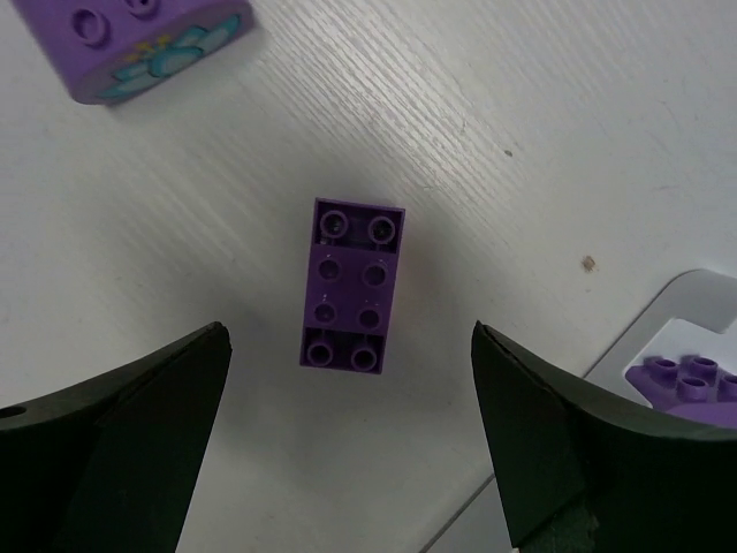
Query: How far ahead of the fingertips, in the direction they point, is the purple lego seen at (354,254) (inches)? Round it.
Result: Looks like 1 in.
